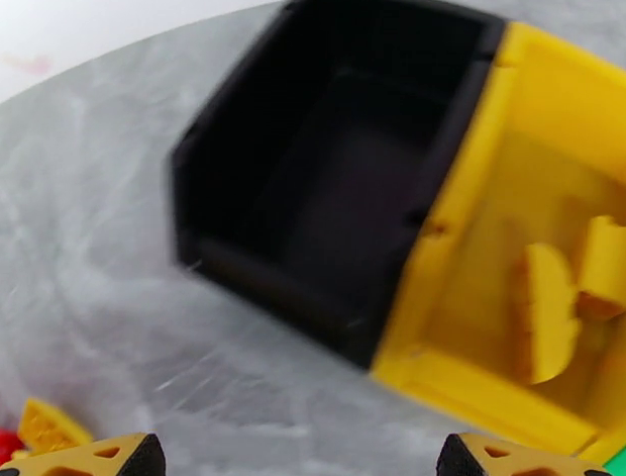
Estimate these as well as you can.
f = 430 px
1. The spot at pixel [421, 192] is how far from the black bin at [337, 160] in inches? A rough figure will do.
4 inches.
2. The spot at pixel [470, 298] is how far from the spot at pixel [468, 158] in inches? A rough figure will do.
3 inches.
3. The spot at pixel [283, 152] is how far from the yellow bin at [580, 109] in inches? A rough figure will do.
7 inches.
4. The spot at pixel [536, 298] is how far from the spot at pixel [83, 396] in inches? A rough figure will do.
11 inches.
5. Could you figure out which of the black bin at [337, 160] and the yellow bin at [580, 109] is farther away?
The black bin.
